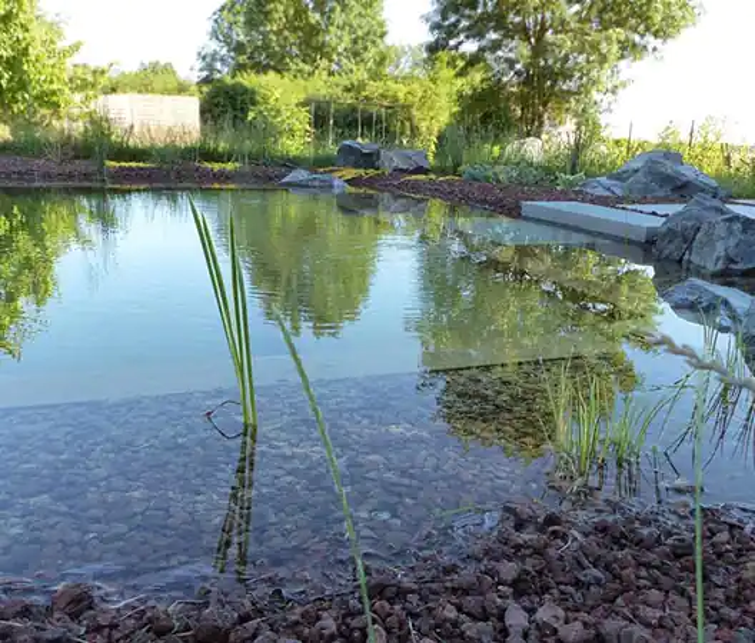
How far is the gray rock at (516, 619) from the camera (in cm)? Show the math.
Edge pixels: (516, 603), (516, 634)
Physical size ~ 5.5 cm
Apparent size = 634 - 603 = 31 px
Focal length ~ 730 px
Depth = focal length * physical size / apparent size = 730 * 5.5 / 31 = 129.5 cm
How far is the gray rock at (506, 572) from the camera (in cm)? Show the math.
Edge pixels: (495, 569), (520, 569)
Physical size ~ 4.9 cm
Apparent size = 520 - 495 = 25 px
Depth = focal length * physical size / apparent size = 730 * 4.9 / 25 = 143.1 cm
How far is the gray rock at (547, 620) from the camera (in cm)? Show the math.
Edge pixels: (558, 605), (540, 629)
Physical size ~ 5.2 cm
Apparent size = sqrt((558 - 540)**2 + (629 - 605)**2) = 30 px
Depth = focal length * physical size / apparent size = 730 * 5.2 / 30 = 126.5 cm
